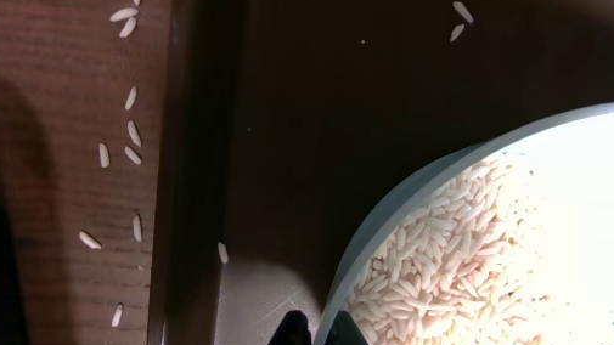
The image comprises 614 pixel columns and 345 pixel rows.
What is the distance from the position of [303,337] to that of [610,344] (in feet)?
0.36

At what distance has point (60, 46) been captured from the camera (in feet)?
0.33

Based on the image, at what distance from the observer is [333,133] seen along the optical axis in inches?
4.23

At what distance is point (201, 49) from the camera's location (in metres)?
0.10

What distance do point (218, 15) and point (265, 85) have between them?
0.067ft

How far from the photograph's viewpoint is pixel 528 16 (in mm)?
105

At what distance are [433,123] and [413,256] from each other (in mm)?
38

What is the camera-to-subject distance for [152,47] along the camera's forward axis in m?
0.10

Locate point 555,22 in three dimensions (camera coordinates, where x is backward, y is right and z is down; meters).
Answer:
(-0.106, 0.067, -0.041)

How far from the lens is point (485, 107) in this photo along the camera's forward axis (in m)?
0.11

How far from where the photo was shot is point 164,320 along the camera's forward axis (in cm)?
11.3

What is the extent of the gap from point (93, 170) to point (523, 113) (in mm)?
119

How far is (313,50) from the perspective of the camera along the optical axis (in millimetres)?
104

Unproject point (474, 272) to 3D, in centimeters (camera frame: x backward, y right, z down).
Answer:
(-11.4, 5.0, 3.0)

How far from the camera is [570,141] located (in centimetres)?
11.2

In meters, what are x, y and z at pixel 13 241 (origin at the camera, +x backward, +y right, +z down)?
(-0.108, -0.080, 0.019)

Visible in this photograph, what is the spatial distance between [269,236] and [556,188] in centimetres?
8.5

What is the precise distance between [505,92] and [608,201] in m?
0.05
